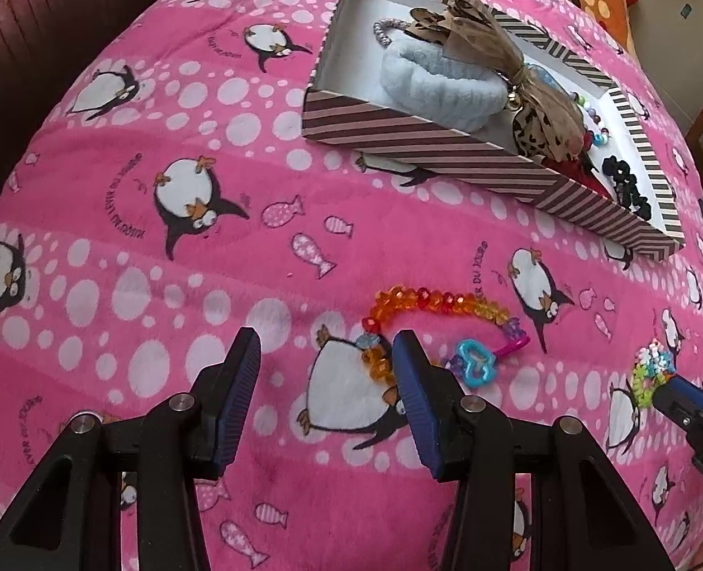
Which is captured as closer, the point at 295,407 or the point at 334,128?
the point at 295,407

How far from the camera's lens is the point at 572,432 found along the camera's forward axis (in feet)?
0.23

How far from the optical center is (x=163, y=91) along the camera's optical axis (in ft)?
0.53

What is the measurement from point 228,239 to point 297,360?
6.2 cm

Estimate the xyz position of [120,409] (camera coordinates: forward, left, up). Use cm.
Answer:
(11.3, 9.4, -5.4)

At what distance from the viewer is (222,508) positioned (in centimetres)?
11.2

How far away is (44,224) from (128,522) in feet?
0.49

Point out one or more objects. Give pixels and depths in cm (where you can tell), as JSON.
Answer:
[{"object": "blue heart charm", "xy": [473, 360], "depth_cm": 15.2}, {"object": "orange beaded bracelet", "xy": [436, 303]}, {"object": "bed", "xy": [117, 205], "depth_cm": 13.8}]

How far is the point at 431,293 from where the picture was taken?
16.3cm

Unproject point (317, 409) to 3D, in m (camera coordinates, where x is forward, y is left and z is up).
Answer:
(0.135, 0.013, -0.051)

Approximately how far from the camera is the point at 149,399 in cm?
11.9

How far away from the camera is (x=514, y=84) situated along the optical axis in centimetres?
16.4

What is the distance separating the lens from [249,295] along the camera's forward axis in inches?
5.62

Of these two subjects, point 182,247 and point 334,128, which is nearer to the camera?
point 182,247

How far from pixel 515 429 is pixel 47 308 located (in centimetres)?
18.7

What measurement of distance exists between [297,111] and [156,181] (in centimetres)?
9.0

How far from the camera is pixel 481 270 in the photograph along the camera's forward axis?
6.88 inches
